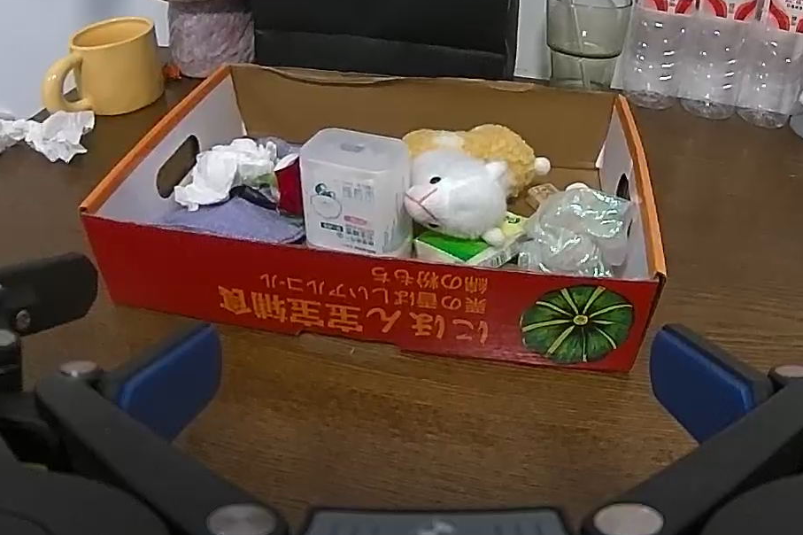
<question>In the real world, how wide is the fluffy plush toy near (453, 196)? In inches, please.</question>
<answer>Approx. 2.3 in</answer>
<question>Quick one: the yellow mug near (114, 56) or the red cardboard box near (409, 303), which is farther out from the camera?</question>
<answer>The yellow mug</answer>
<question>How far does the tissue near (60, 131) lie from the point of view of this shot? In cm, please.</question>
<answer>Approx. 55.1 cm</answer>
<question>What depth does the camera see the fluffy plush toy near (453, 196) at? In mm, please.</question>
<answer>Approx. 388 mm</answer>
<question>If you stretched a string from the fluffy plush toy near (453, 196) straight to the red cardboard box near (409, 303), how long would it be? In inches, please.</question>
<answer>Approx. 3.0 in</answer>
